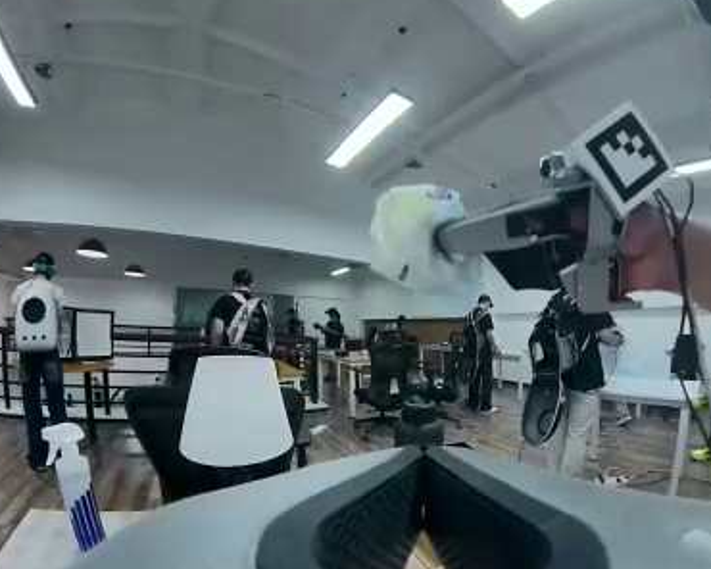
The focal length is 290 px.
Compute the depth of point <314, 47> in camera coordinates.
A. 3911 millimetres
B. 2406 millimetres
B
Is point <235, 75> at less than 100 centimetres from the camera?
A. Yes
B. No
B
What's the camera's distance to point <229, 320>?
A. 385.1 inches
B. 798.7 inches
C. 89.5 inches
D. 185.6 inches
C
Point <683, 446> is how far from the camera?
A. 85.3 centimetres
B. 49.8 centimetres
A
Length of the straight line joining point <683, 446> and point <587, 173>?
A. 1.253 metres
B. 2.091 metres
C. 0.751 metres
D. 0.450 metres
B
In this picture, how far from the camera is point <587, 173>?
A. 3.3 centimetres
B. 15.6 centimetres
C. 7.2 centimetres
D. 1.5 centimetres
B
